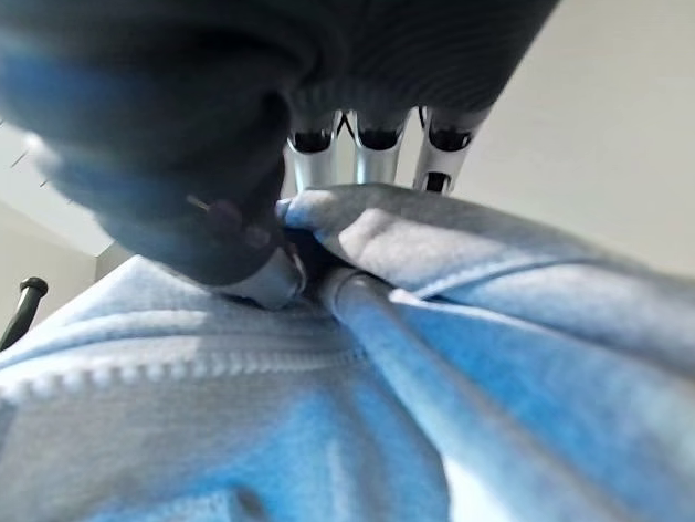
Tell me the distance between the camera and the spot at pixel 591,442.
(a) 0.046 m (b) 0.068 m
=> (b)
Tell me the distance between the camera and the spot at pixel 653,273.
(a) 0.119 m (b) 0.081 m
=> (b)
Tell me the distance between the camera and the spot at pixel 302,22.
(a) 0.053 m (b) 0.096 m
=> (a)
